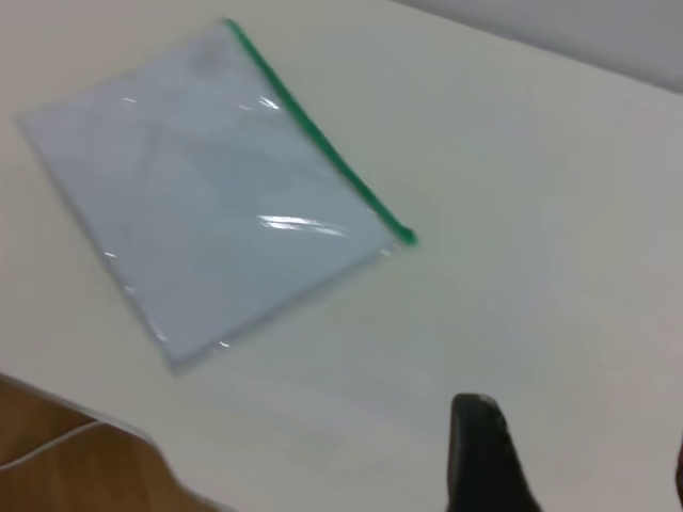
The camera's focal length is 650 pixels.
**What distance is the bag at x=204, y=181 from the camera at?**
Measured from the camera, the bag at x=204, y=181 is 54.9 centimetres away.

**Width of the bag at x=204, y=181 greater than 50 centimetres? Write 1 for yes and 0 for no.**
0

